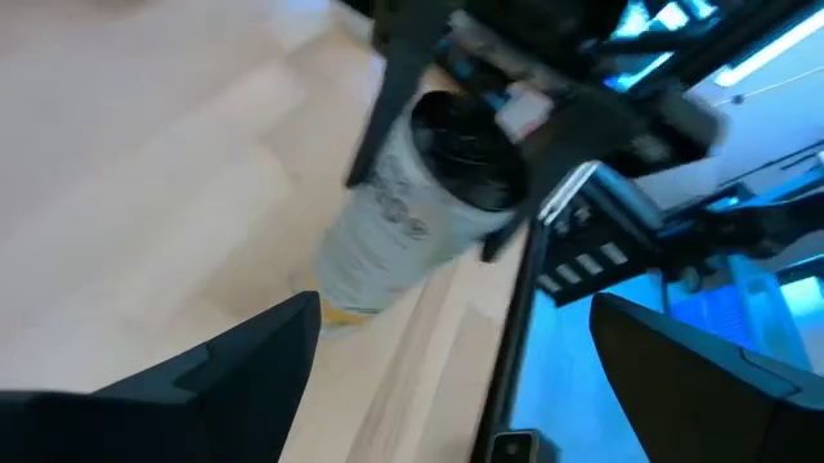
<question>How far is the can laterally from where the fingertips are, in cm? Count left as positive.</question>
<answer>+1</answer>
<question>How far back from the lens is the can, in cm?</question>
<answer>15</answer>
